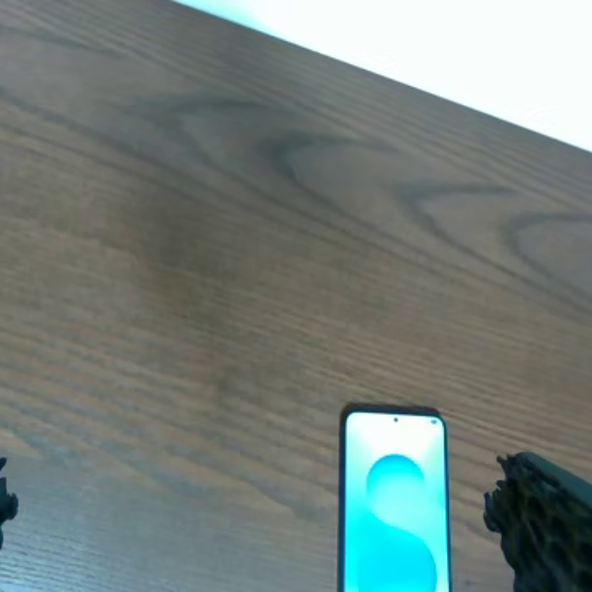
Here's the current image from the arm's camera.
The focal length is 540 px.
Give the straight-line distance between the phone @ x=395, y=513 and the tool tip. Give it in mm. Tell me briefly. -> The gap is 296 millimetres.
